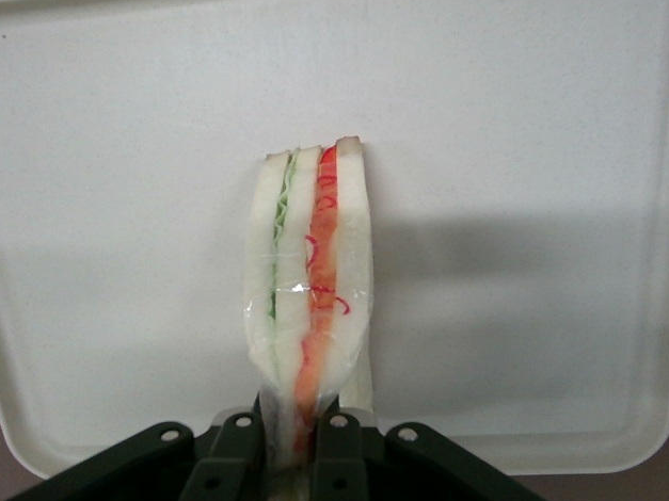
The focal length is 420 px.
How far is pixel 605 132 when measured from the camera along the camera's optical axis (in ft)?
0.639

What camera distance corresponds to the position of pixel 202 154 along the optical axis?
0.211 m

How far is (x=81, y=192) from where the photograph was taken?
22.0cm

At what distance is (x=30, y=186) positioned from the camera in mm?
221

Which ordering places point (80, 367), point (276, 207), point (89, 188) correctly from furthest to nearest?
point (80, 367) > point (89, 188) > point (276, 207)

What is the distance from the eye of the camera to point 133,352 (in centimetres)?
23.9

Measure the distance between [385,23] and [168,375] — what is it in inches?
8.71

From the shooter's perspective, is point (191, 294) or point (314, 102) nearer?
point (314, 102)

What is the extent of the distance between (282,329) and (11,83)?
0.655ft

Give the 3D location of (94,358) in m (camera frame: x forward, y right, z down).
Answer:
(0.242, -0.142, 0.064)

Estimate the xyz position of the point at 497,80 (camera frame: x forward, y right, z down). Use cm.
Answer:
(19.3, 7.6, -7.9)

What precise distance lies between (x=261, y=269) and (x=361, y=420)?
0.192 ft

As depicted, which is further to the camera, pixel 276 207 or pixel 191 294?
pixel 191 294

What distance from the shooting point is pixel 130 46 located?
0.662 feet

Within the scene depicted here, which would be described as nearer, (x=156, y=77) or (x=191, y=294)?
(x=156, y=77)

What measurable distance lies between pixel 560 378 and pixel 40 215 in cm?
29.8

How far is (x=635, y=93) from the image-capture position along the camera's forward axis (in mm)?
190

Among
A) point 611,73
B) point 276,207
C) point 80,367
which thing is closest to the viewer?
point 276,207

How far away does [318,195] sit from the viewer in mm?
160

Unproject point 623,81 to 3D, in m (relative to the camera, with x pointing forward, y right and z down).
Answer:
(0.190, 0.132, -0.077)

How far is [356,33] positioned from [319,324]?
0.141 metres

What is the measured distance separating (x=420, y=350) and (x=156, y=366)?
15.3 centimetres

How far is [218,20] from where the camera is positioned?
0.197 m
